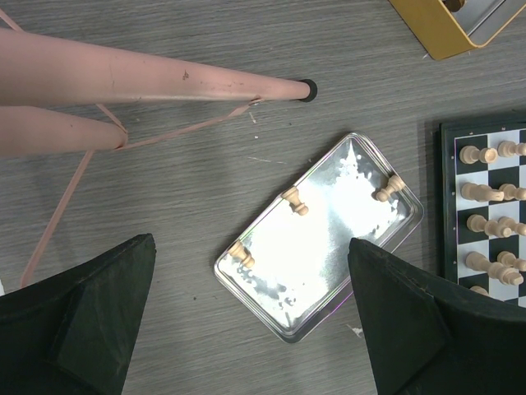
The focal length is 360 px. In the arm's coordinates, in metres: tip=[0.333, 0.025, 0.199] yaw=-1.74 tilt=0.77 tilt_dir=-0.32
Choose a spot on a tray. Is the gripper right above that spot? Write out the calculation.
Tray: at (293, 287)
Going straight down, the gripper lands at: (222, 195)
Offset right in the image ≈ 0.070 m
Offset up in the image ≈ -0.095 m
Image right, in the arm's axes = (cos(yaw), sin(yaw)) = (cos(-1.74), sin(-1.74)) = (-0.168, -0.986)
Image up, in the arm's axes = (-sin(yaw), cos(yaw)) = (0.986, -0.168)
Move = offset right × image right + offset up × image up = 0.070 × (-0.168, -0.986) + (-0.095) × (0.986, -0.168) = (-0.105, -0.053) m
New position = tip + move = (0.333, 0.025) + (-0.105, -0.053) = (0.228, -0.028) m
Distance to move = √((-0.105)² + (-0.053)²) = 0.118 m
Lined up (within 0.02 m)? 0.118 ≥ 0.02, so no
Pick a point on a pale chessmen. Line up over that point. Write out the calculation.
Pale chessmen: at (291, 195)
Going straight down, the gripper lands at: (222, 195)
Offset right in the image ≈ 0.062 m
Offset up in the image ≈ 0.000 m
Image right, in the arm's axes = (cos(yaw), sin(yaw)) = (cos(-1.74), sin(-1.74)) = (-0.168, -0.986)
Image up, in the arm's axes = (-sin(yaw), cos(yaw)) = (0.986, -0.168)
Move = offset right × image right + offset up × image up = 0.062 × (-0.168, -0.986) + 0.000 × (0.986, -0.168) = (-0.010, -0.061) m
New position = tip + move = (0.333, 0.025) + (-0.010, -0.061) = (0.323, -0.036) m
Distance to move = √((-0.010)² + (-0.061)²) = 0.062 m
Lined up before moving (within 0.02 m)? 0.062 ≥ 0.02, so no
